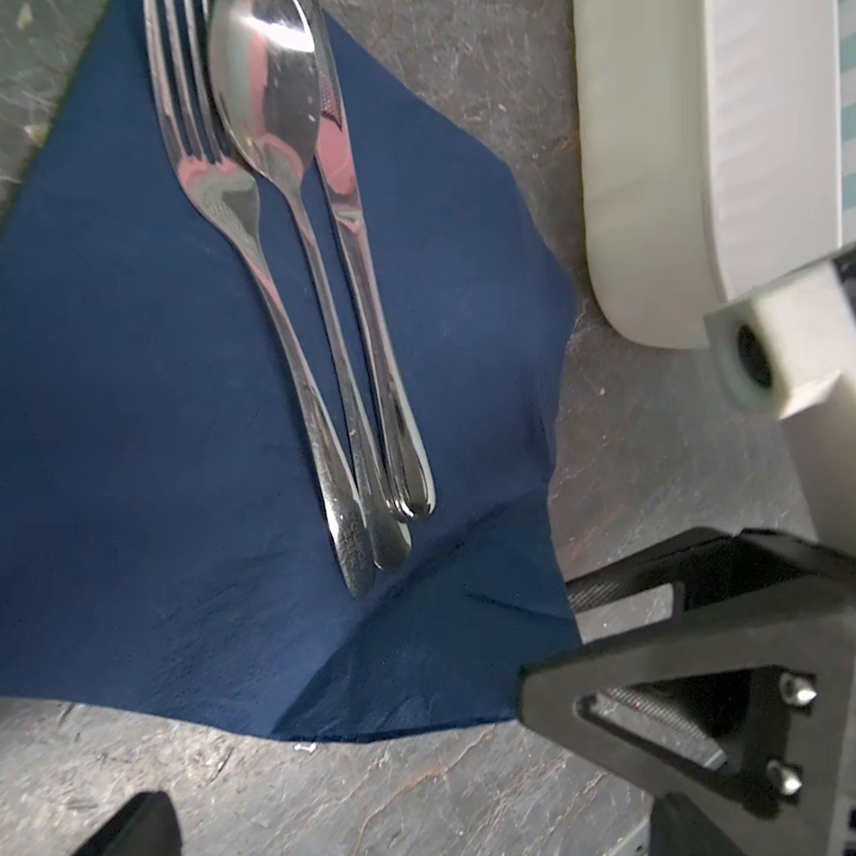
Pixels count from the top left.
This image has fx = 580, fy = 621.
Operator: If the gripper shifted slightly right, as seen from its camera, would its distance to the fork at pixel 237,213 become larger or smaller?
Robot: larger
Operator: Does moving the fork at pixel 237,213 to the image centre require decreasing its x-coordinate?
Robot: no
